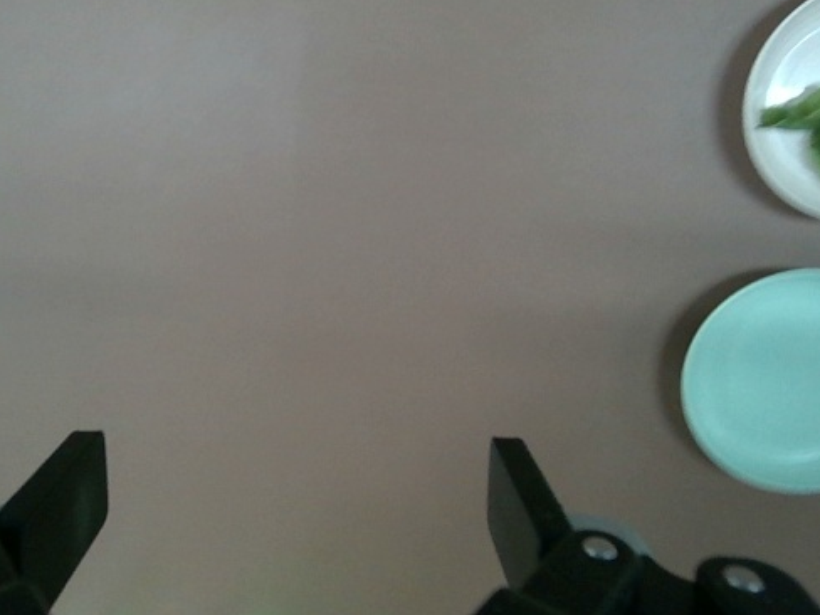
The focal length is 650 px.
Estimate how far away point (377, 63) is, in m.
0.58
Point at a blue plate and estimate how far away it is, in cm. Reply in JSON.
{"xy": [777, 373], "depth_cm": 56.8}
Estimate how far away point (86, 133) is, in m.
0.62
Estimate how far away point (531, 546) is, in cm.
11.5
